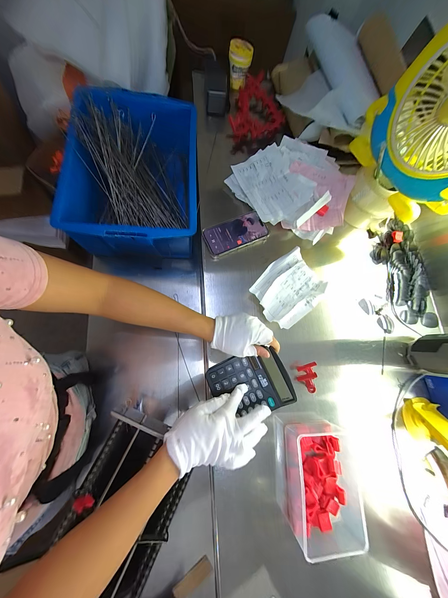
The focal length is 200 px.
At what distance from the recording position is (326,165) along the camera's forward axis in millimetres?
537

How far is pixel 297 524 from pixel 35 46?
1477 millimetres

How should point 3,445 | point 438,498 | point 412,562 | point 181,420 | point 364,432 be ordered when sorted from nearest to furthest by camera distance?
1. point 3,445
2. point 181,420
3. point 438,498
4. point 412,562
5. point 364,432

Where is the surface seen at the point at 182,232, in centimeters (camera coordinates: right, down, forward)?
(-9.4, -15.0, 44.7)

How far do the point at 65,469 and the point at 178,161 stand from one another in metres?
0.784

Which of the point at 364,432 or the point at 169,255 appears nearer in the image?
the point at 169,255

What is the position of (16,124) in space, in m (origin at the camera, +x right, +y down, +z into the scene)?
(-0.813, -0.683, 0.778)

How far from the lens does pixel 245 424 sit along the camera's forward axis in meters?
0.324

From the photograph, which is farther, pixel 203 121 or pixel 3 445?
pixel 203 121

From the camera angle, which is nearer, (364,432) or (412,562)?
(412,562)

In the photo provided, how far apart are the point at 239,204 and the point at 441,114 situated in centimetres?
37.6

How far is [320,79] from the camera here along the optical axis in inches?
21.71

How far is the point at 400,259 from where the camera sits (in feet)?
1.753

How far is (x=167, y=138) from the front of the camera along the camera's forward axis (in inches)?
22.57

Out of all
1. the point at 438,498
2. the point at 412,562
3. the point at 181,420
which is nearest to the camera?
the point at 181,420

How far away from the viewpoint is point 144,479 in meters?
0.285

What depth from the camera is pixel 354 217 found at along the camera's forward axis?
533 millimetres

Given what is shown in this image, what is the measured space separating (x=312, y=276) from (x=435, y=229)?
1.604 feet

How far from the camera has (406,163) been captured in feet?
1.340

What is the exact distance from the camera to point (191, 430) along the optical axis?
0.306 metres

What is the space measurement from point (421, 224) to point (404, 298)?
0.989ft

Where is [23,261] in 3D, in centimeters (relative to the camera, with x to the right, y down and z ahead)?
(-21.3, -3.9, 21.0)

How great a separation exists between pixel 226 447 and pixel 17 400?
0.895ft
